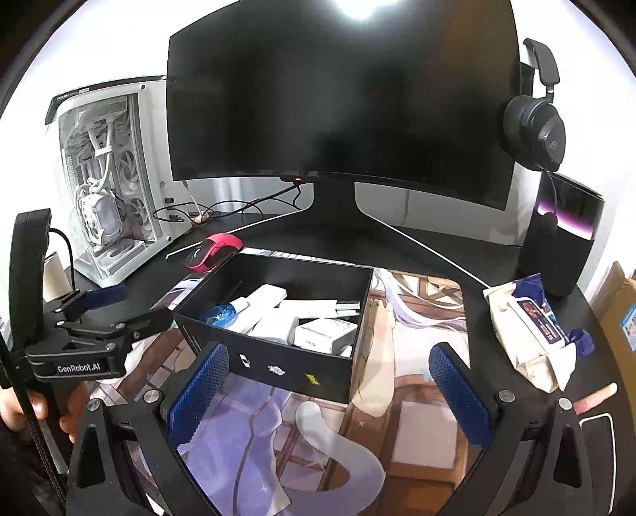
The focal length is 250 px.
- how far is the surface at (x=150, y=117) from the surface at (x=483, y=204) in real life
In millimeters, please. Roughly is fine.
= 630
- Give the depth of the surface at (x=150, y=117) relative to the camera. In millimeters, please. Roughly is fine.
= 323
- Estimate how far from the lens the surface at (x=381, y=233) is. In millimeters, please. Roughly is fine.
= 462
- Find the difference in distance from the camera, the surface at (x=258, y=215) versus the surface at (x=483, y=204). In millimeters, please. Roughly is fine.
= 331
- Relative to the camera, is the surface at (x=211, y=328) farther off than the surface at (x=480, y=148)?
= nope
